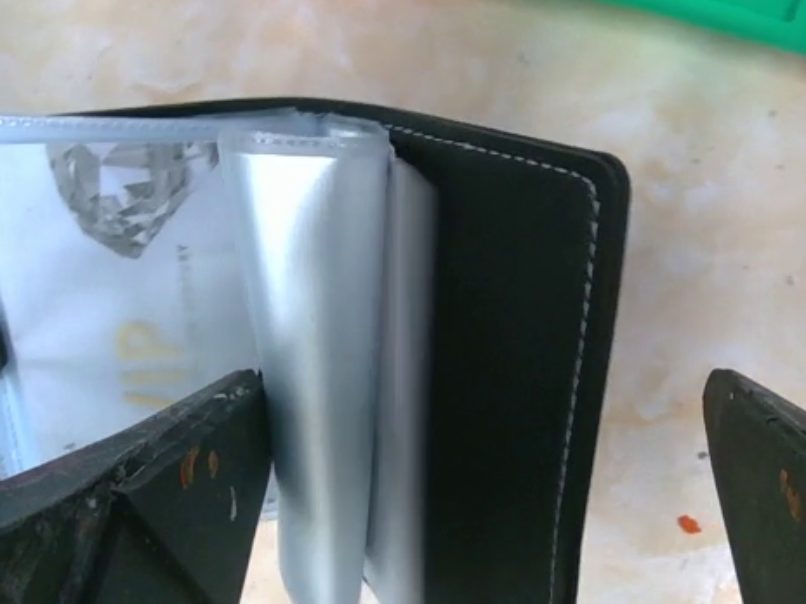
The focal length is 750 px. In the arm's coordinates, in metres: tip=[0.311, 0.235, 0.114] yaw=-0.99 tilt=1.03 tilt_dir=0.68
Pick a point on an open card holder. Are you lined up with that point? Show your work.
Open card holder: pixel (515, 294)
Going straight down, the gripper lands at: (484, 384)
Error right in the picture ~ 0.008 m
Error up in the picture ~ 0.015 m
Picture right, in the arm's axes = (cos(yaw), sin(yaw)) = (cos(-0.99), sin(-0.99)) = (0.549, -0.836)
Picture up, in the arm's axes = (-sin(yaw), cos(yaw)) = (0.836, 0.549)
Move = error right * picture right + error up * picture up = 0.008 * (0.549, -0.836) + 0.015 * (0.836, 0.549) = (0.017, 0.002) m
New position = tip + move = (0.311, 0.235) + (0.017, 0.002) = (0.328, 0.237) m
Length of the move = sqrt(0.017**2 + 0.002**2) = 0.017 m
Lined up (within 0.02 m)? 0.017 < 0.02, so yes
